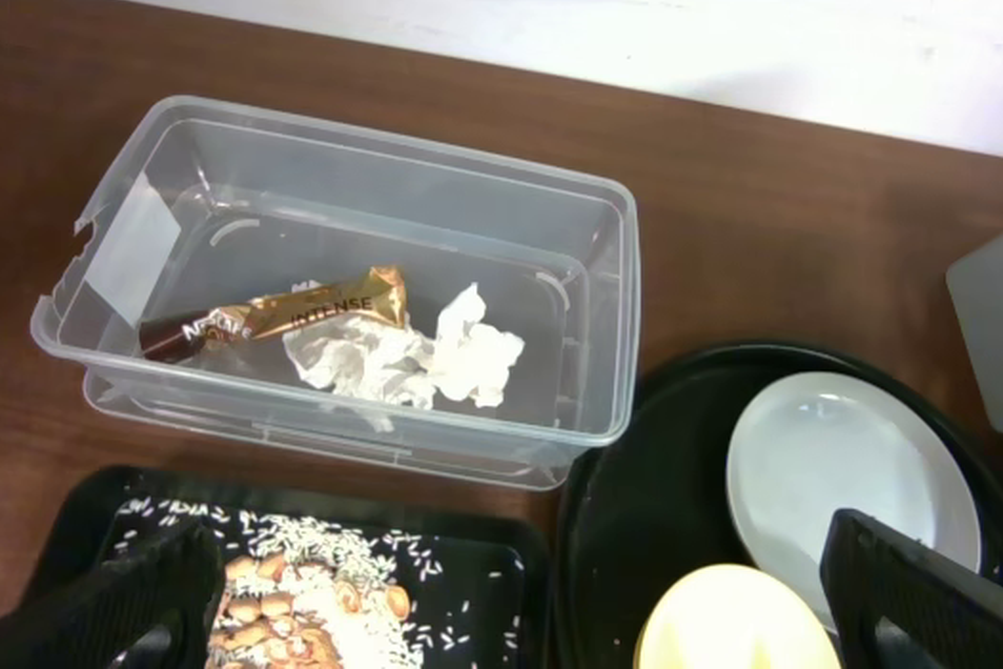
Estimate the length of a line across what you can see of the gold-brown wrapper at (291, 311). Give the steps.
Real span ≈ 16.5 cm
Edge pixels: (139, 334), (405, 294)
Span in pixels = √((405 - 139)² + (334 - 294)²) = 269 px
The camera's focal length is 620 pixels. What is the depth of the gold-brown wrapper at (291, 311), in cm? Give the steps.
Distance = focal length × real span / span in pixels = 620 × 16.5 / 269 = 38.0 cm
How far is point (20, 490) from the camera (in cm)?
36.7
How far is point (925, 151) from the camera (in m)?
0.658
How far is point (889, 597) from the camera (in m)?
0.079
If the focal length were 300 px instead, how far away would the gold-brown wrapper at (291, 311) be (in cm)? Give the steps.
Distance = focal length × real span / span in pixels = 300 × 16.5 / 269 = 18.4 cm
